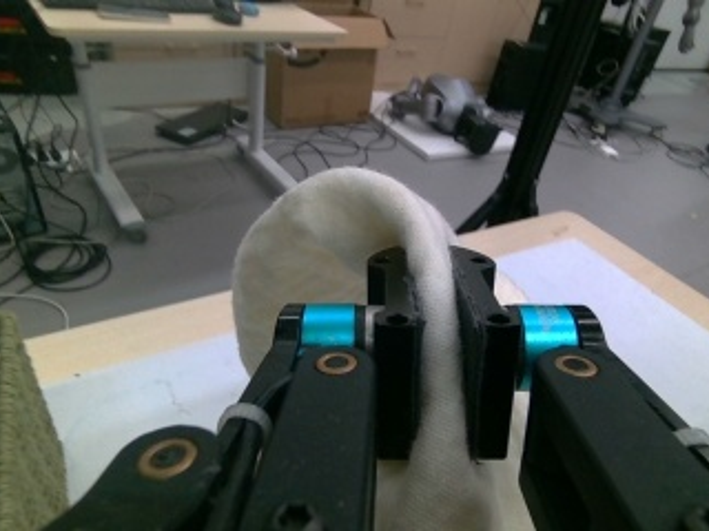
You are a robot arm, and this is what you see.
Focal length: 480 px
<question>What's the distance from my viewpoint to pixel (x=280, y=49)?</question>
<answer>2.211 m</answer>
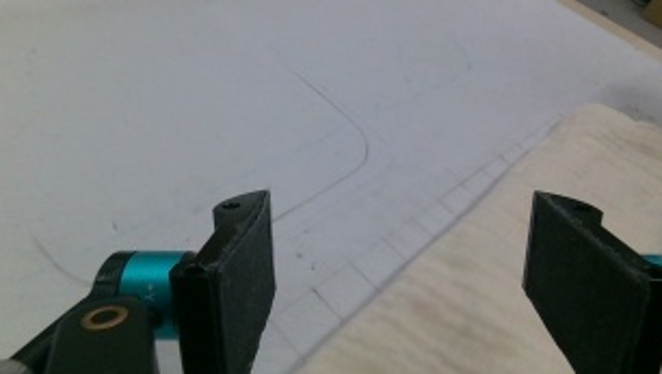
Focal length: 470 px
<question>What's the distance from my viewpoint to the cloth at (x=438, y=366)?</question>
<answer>0.157 m</answer>
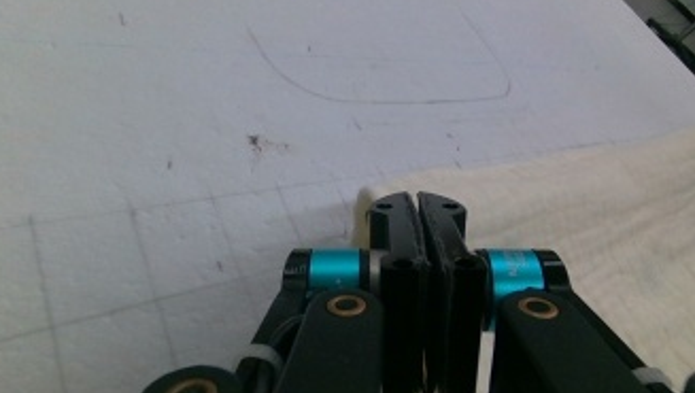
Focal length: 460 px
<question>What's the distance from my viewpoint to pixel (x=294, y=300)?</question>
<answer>0.079 m</answer>
